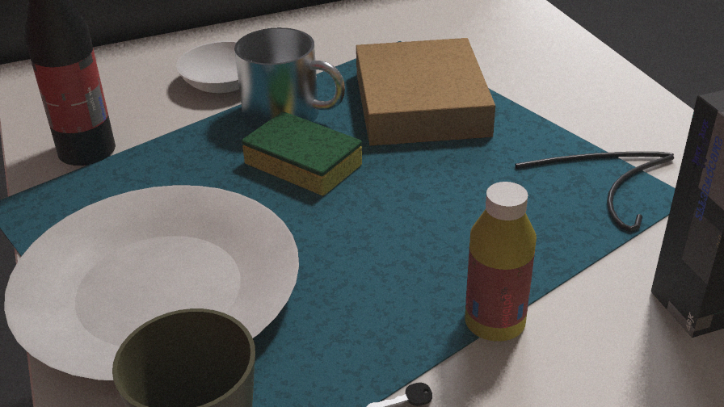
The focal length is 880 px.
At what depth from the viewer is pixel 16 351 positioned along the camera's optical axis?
1.530 m

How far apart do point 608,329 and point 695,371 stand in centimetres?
7.3

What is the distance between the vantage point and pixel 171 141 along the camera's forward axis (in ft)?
3.111

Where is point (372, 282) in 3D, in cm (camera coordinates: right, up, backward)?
(0.9, -6.8, -76.4)

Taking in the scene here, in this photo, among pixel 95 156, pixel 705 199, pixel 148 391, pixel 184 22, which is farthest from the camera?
pixel 184 22

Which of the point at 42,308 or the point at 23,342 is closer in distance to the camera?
the point at 23,342

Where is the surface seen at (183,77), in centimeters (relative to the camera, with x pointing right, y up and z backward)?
(-20.3, 14.4, -100.8)

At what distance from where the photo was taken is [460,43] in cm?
102.7

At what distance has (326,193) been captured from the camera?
86.3 cm

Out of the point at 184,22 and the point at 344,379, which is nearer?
the point at 344,379

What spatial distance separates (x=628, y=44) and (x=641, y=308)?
1788 millimetres

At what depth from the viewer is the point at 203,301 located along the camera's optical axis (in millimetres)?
744

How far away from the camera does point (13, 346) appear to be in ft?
5.055

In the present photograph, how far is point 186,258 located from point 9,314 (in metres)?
0.154

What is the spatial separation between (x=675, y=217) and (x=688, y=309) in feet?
0.248

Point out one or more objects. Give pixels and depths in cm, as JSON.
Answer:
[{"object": "plate", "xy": [146, 271], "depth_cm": 77.6}, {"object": "bottle", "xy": [500, 265], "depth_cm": 65.6}, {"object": "box", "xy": [423, 92], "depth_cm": 94.0}]

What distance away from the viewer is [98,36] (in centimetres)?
113.5

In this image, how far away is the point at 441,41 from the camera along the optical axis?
1.031 metres
